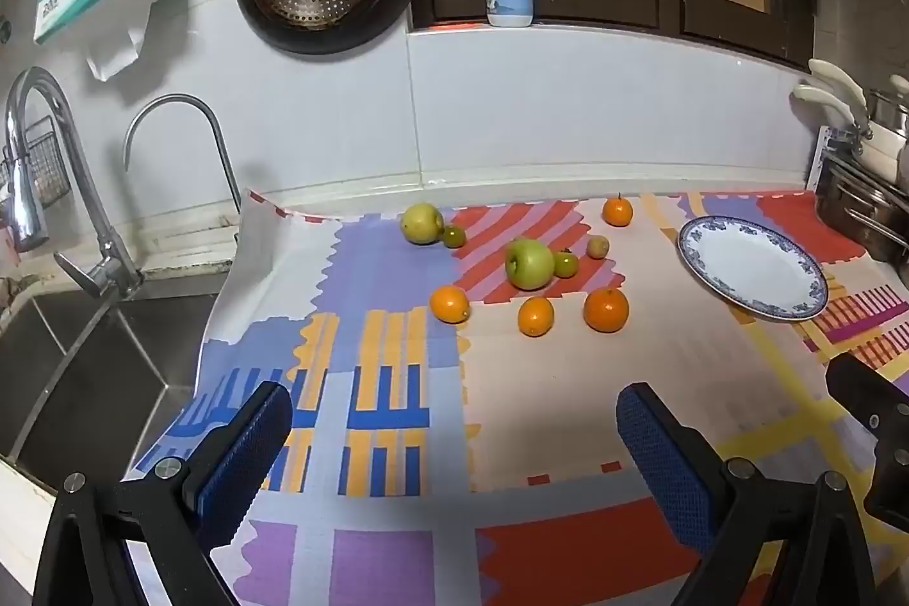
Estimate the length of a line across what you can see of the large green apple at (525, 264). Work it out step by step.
Real size ≈ 4.7 cm
Edges: (505, 264), (554, 264)
Size in pixels = 554 − 505 = 49 px
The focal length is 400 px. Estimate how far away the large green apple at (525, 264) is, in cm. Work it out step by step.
Depth = focal length × real size ÷ size in pixels = 400 × 4.7 ÷ 49 = 38.4 cm
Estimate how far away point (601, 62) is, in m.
0.430
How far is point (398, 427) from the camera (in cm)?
26.8
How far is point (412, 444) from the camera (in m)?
0.255
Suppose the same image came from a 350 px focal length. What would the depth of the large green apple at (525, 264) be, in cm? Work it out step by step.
Depth = focal length × real size ÷ size in pixels = 350 × 4.7 ÷ 49 = 33.6 cm
